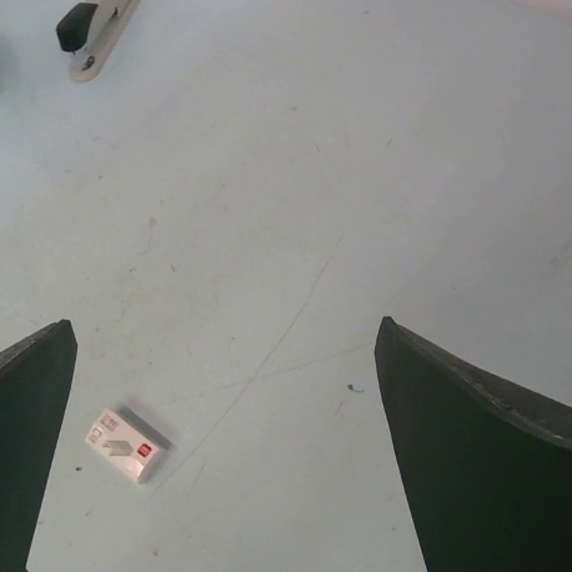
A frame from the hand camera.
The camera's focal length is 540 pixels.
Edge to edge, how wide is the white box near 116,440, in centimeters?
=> 3 centimeters
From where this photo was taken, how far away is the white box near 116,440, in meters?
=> 0.40 meters
